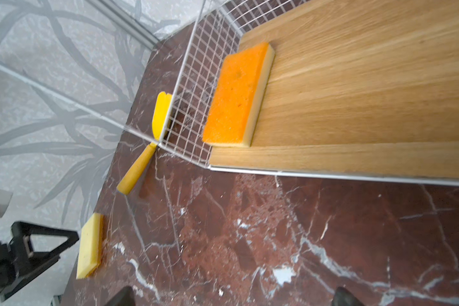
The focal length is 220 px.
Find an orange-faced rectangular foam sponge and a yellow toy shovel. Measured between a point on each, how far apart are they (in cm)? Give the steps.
Orange-faced rectangular foam sponge: at (246, 68), depth: about 26.0 cm
Yellow toy shovel: at (130, 179), depth: about 41.5 cm
Difference in the image plane: about 24.7 cm
Depth difference = 41.5 - 26.0 = 15.5 cm
Distance = sqrt(difference in the image plane^2 + depth difference^2) = sqrt(24.7^2 + 15.5^2) = 29.2 cm
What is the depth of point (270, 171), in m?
0.232
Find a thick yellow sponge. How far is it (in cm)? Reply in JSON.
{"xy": [89, 256], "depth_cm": 44.9}
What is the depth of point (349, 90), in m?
0.189
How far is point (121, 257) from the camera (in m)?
0.402
